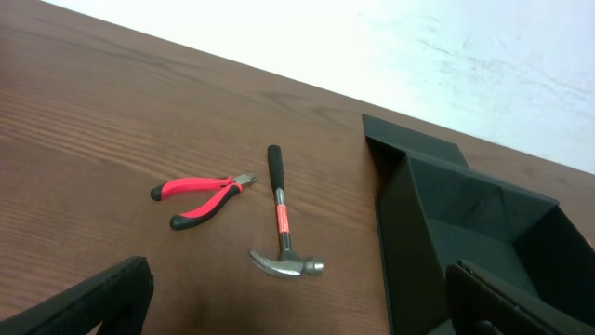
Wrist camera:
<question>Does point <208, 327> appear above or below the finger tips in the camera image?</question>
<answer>Below.</answer>
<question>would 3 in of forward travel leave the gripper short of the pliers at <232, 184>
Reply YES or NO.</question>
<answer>YES.</answer>
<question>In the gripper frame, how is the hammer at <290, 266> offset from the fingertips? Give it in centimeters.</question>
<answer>0.8 cm to the left, 12.2 cm down, 13.0 cm forward.</answer>
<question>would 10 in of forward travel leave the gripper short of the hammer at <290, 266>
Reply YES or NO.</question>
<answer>NO.</answer>
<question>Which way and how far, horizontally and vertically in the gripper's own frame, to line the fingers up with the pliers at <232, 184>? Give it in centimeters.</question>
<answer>7.0 cm to the left, 8.3 cm down.</answer>
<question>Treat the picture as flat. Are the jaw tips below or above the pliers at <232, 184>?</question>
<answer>Below.</answer>
